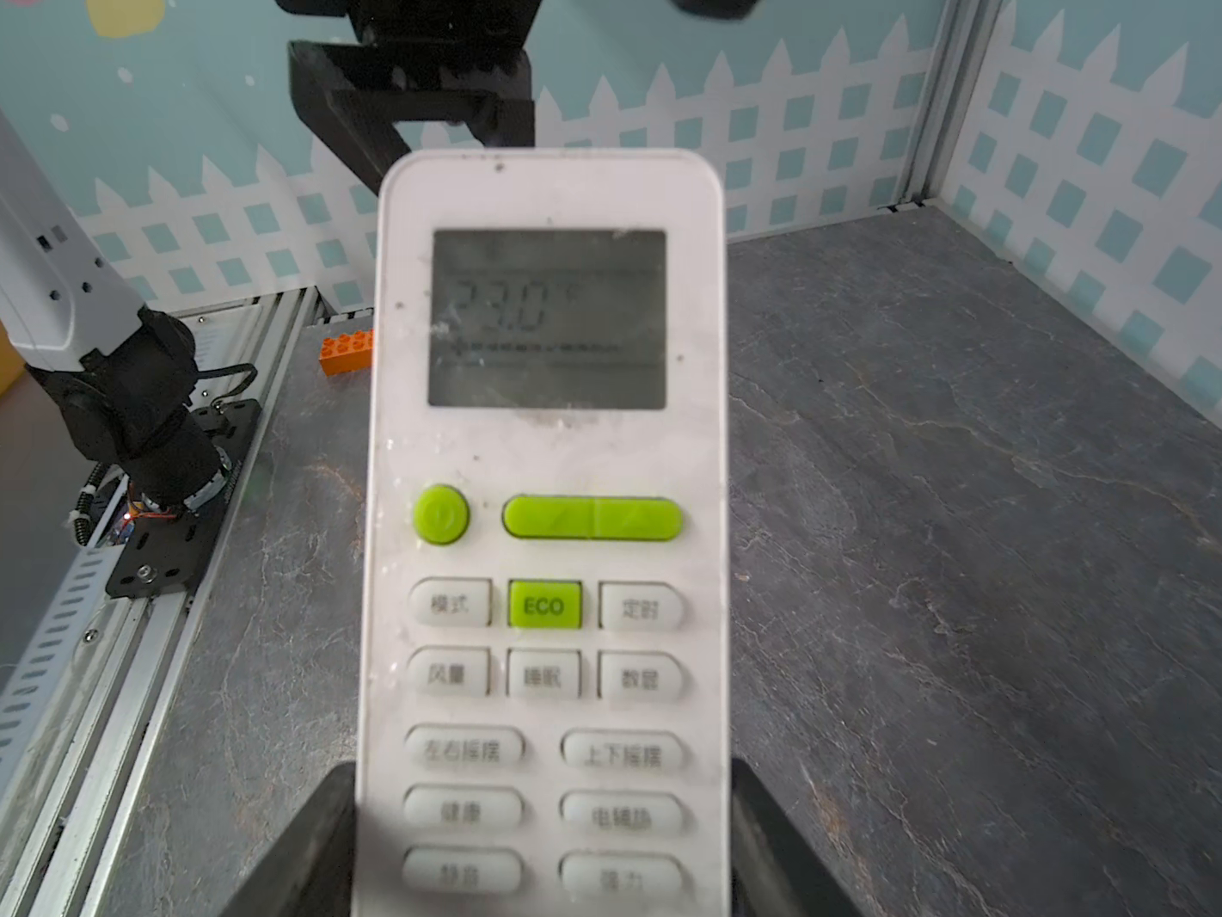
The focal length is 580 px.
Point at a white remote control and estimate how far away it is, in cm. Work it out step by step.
Location: (545, 753)
Edge pixels: (365, 581), (727, 581)
Apparent size = 727 − 365 = 362 px
Actual size ≈ 5.4 cm
Distance = focal length × actual size ÷ apparent size = 580 × 5.4 ÷ 362 = 8.7 cm
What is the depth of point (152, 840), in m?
0.316
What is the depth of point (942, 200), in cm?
65.8
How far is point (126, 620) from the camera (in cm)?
41.6
